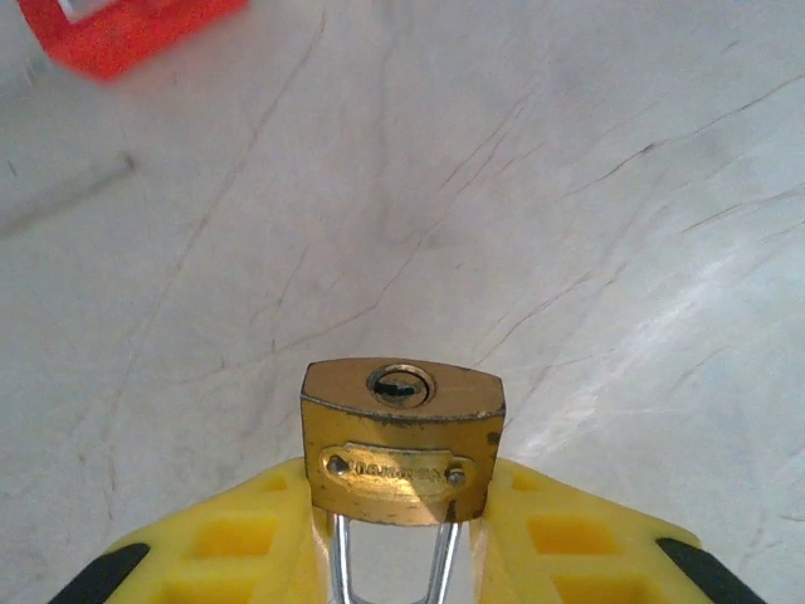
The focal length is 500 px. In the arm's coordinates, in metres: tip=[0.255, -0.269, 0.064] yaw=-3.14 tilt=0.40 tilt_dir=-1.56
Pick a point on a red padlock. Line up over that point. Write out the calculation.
Red padlock: pixel (120, 25)
Where the gripper would land: (399, 490)
Error right in the image ≈ -0.061 m
Error up in the image ≈ 0.097 m
Image right, in the arm's axes = (cos(yaw), sin(yaw)) = (cos(-3.14), sin(-3.14)) = (-1.000, -0.002)
Image up, in the arm's axes = (-sin(yaw), cos(yaw)) = (0.002, -1.000)
Move = error right × image right + error up × image up = -0.061 × (-1.000, -0.002) + 0.097 × (0.002, -1.000) = (0.061, -0.097) m
New position = tip + move = (0.255, -0.269) + (0.061, -0.097) = (0.316, -0.366) m
Distance to move = √(0.061² + (-0.097)²) = 0.115 m
Lined up before the move (within 0.02 m)? 0.115 ≥ 0.02, so no
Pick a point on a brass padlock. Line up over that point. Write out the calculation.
Brass padlock: pixel (403, 441)
Where the gripper would land: (399, 490)
Error right in the image ≈ 0.001 m
Error up in the image ≈ 0.018 m
Image right, in the arm's axes = (cos(yaw), sin(yaw)) = (cos(-3.14), sin(-3.14)) = (-1.000, -0.002)
Image up, in the arm's axes = (-sin(yaw), cos(yaw)) = (0.002, -1.000)
Move = error right × image right + error up × image up = 0.001 × (-1.000, -0.002) + 0.018 × (0.002, -1.000) = (-0.001, -0.018) m
New position = tip + move = (0.255, -0.269) + (-0.001, -0.018) = (0.254, -0.287) m
Distance to move = √((-0.001)² + (-0.018)²) = 0.018 m
Lined up before the move (within 0.02 m)? 0.018 < 0.02, so yes
